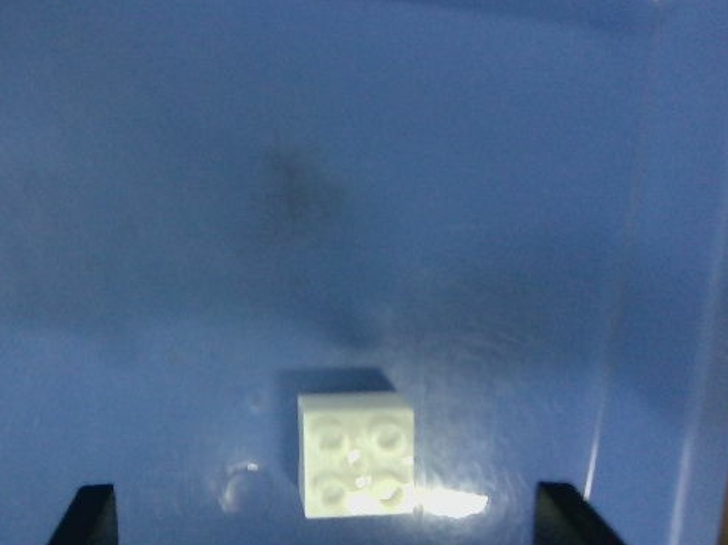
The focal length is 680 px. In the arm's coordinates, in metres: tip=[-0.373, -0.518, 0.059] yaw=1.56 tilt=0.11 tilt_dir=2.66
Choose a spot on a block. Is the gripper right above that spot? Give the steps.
Block: at (357, 436)
Going straight down, the gripper lands at: (309, 436)
Gap right in the image ≈ 0.014 m
Gap up in the image ≈ -0.001 m
Image right, in the arm's axes = (cos(yaw), sin(yaw)) = (cos(1.56), sin(1.56)) = (0.011, 1.000)
Image up, in the arm's axes = (-sin(yaw), cos(yaw)) = (-1.000, 0.011)
Move = gap right × image right + gap up × image up = 0.014 × (0.011, 1.000) + (-0.001) × (-1.000, 0.011) = (0.001, 0.014) m
Goal = tip + move = (-0.373, -0.518) + (0.001, 0.014) = (-0.372, -0.504) m
Distance to move = √(0.001² + 0.014²) = 0.014 m
Lined up (within 0.02 m)? 0.014 < 0.02, so yes
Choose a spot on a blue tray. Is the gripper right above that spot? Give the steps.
Blue tray: at (164, 164)
Going straight down, the gripper lands at: (309, 436)
Gap right in the image ≈ -0.044 m
Gap up in the image ≈ 0.085 m
Image right, in the arm's axes = (cos(yaw), sin(yaw)) = (cos(1.56), sin(1.56)) = (0.011, 1.000)
Image up, in the arm's axes = (-sin(yaw), cos(yaw)) = (-1.000, 0.011)
Move = gap right × image right + gap up × image up = -0.044 × (0.011, 1.000) + 0.085 × (-1.000, 0.011) = (-0.085, -0.043) m
Goal = tip + move = (-0.373, -0.518) + (-0.085, -0.043) = (-0.458, -0.561) m
Distance to move = √((-0.085)² + (-0.043)²) = 0.095 m
Lined up (within 0.02 m)? 0.095 ≥ 0.02, so no
